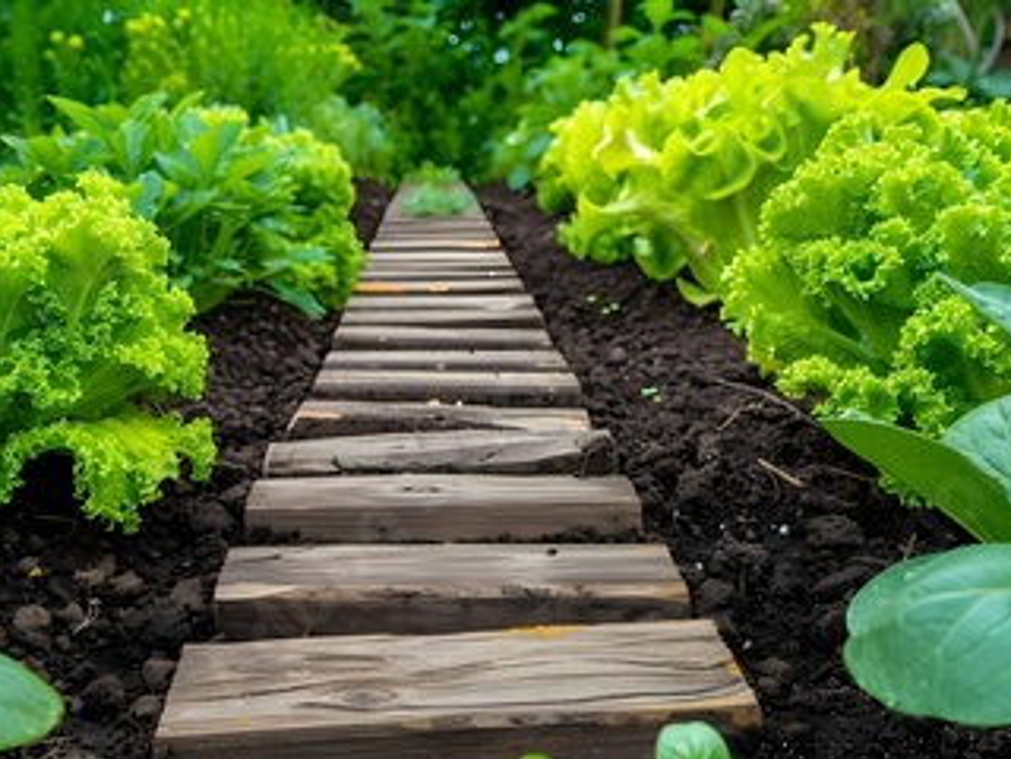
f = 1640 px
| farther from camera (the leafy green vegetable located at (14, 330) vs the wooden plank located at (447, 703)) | The leafy green vegetable |
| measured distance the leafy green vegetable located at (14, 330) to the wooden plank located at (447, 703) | 44 cm |
